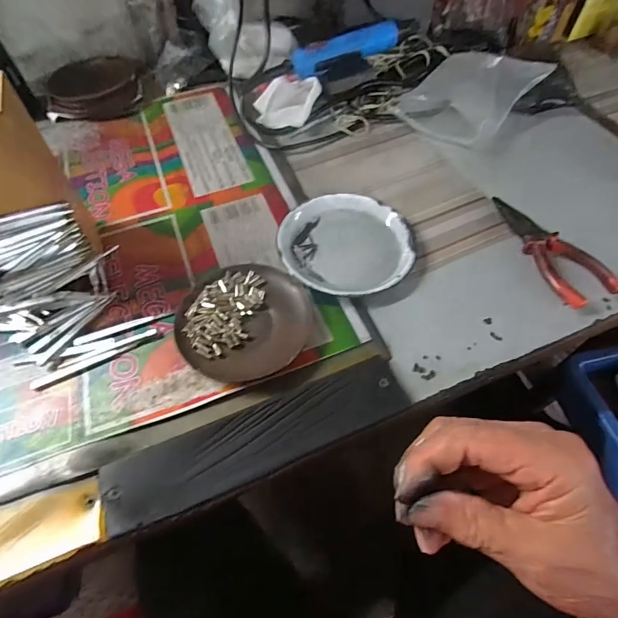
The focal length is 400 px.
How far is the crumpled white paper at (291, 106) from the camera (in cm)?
52.3
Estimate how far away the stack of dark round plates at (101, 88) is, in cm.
55.1
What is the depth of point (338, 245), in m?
0.39
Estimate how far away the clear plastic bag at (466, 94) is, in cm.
51.4
